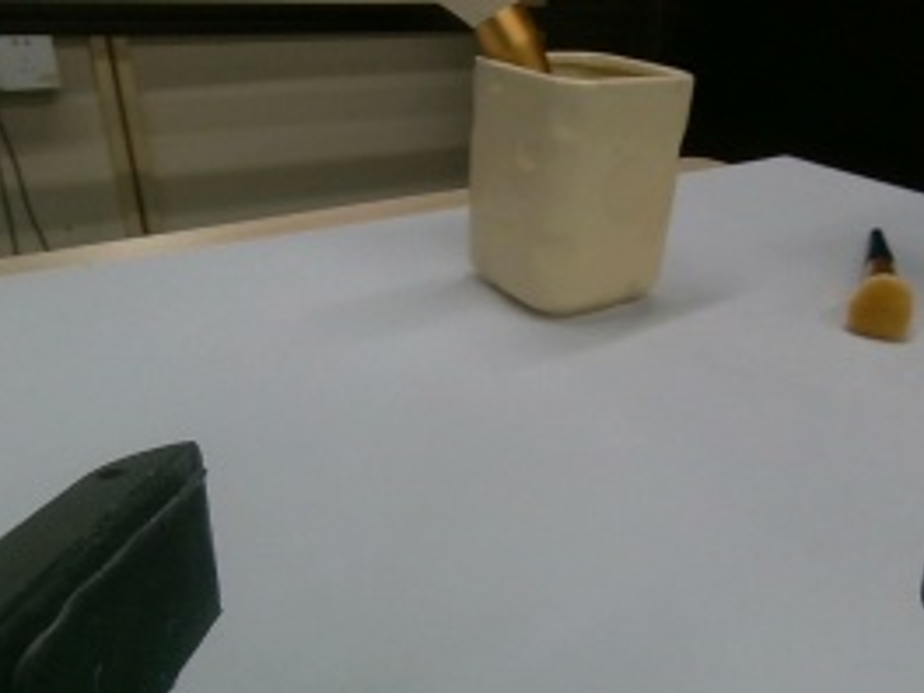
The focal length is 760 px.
To grasp the cream square cup seen at 579,127, the gripper must open about 9.7 cm.
Along the camera's viewing axis, the brush seen at 883,306 is 36.9 cm out.
The photo places the cream square cup seen at 579,127 at a depth of 31.7 cm.
